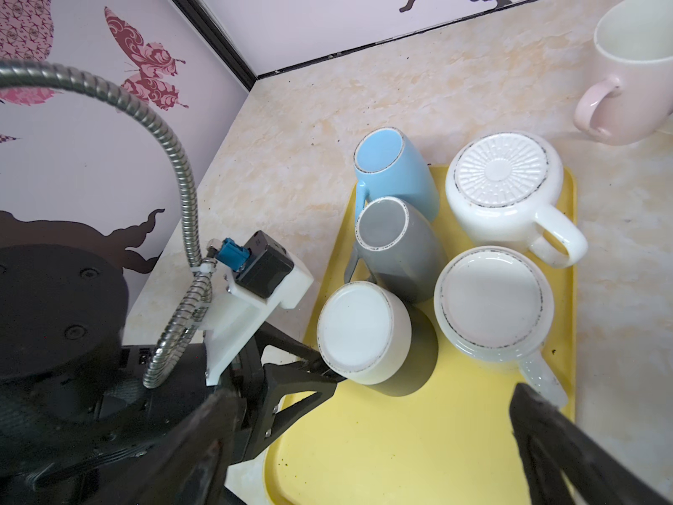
Could you work out how far sideways the hand has to go to line up with the blue mug near 393,172 in centimeters? Digits only. Use signs: + is right.
Answer: 2.5
Say how far the tool tip is from the pink mug near 656,41. In centimeters, please. Digits only.
Answer: 37.9
What's the vertical misalignment between the gripper heading and the yellow tray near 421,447, seen in the wrist cam in centimeters? Digits only. Use signs: + is up.
Answer: -18.5
vertical offset of the blue mug near 393,172 from the tool axis in the gripper's frame in centimeters? Digits only. Count up as positive.
Answer: 1.7
remaining gripper advance to the grey mug near 398,248 in centimeters? Digits only.
Answer: 15.0
Compared with the jaws, is the grey mug near 398,248 on the left or the right?
Answer: right
